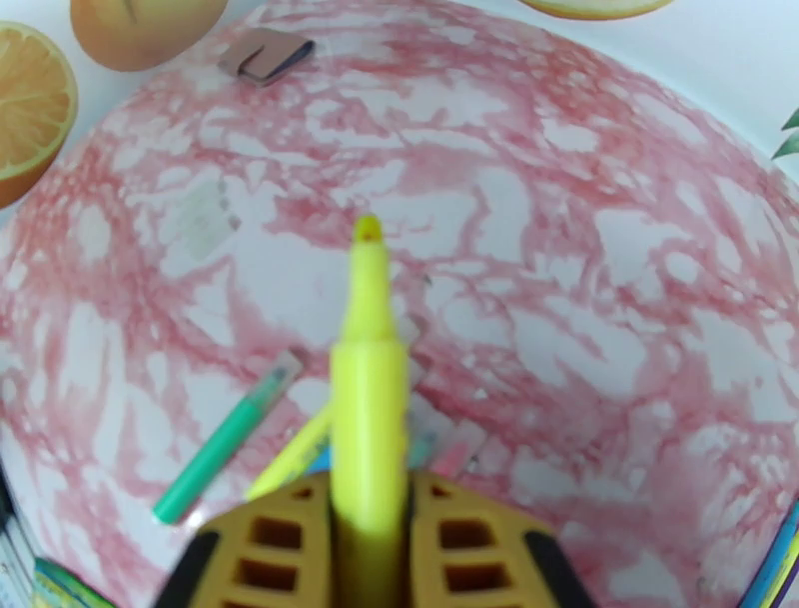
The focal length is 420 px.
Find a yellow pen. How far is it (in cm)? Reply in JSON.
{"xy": [370, 397], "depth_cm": 7.6}
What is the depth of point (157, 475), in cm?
20.5
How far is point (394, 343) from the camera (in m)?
0.08
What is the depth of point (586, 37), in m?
0.36
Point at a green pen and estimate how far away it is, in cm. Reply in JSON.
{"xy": [243, 421], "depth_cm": 20.6}
